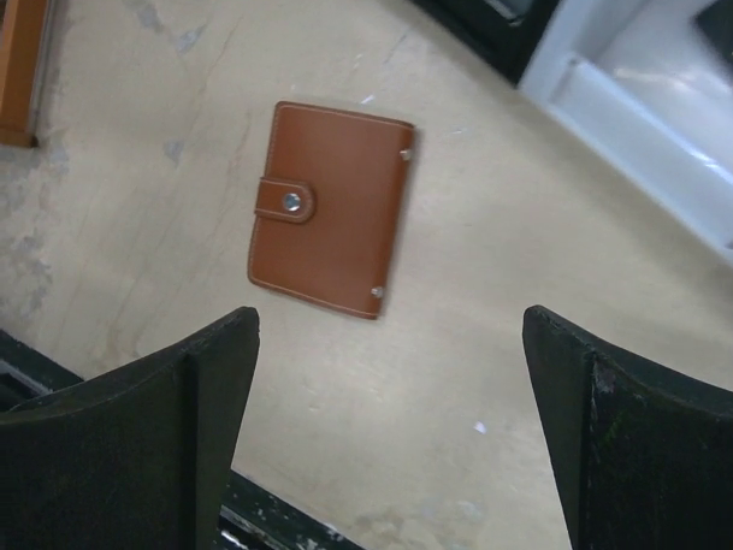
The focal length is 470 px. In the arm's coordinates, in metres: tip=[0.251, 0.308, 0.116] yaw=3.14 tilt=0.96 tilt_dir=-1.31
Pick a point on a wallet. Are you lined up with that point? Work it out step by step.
Wallet: at (330, 194)
Going straight down, the gripper lands at: (461, 301)
Offset right in the image ~ -0.065 m
Offset up in the image ~ 0.057 m
Image right, in the arm's axes = (cos(yaw), sin(yaw)) = (cos(3.14), sin(3.14)) = (-1.000, 0.002)
Image up, in the arm's axes = (-sin(yaw), cos(yaw)) = (-0.002, -1.000)
Move = offset right * image right + offset up * image up = -0.065 * (-1.000, 0.002) + 0.057 * (-0.002, -1.000) = (0.065, -0.057) m
Target = tip + move = (0.251, 0.308) + (0.065, -0.057) = (0.316, 0.251) m
Length of the move = sqrt(0.065**2 + (-0.057)**2) = 0.086 m
Lined up (within 0.02 m)? 0.086 >= 0.02, so no
